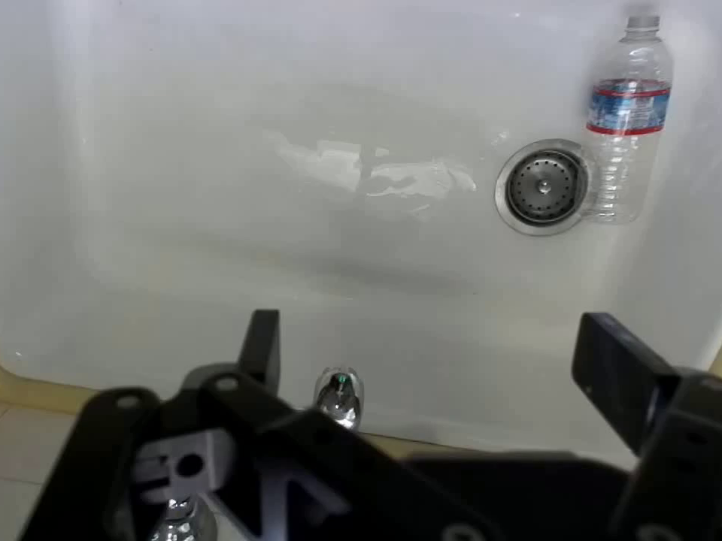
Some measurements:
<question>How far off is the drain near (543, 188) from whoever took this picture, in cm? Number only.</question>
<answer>63.2</answer>
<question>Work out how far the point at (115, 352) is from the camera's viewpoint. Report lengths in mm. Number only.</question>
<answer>597</answer>
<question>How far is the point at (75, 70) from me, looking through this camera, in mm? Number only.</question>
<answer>580</answer>
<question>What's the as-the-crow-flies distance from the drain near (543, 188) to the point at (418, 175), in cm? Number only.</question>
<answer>13.9</answer>
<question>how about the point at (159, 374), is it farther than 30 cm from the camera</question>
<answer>Yep</answer>
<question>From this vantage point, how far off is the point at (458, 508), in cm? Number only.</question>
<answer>7.4</answer>
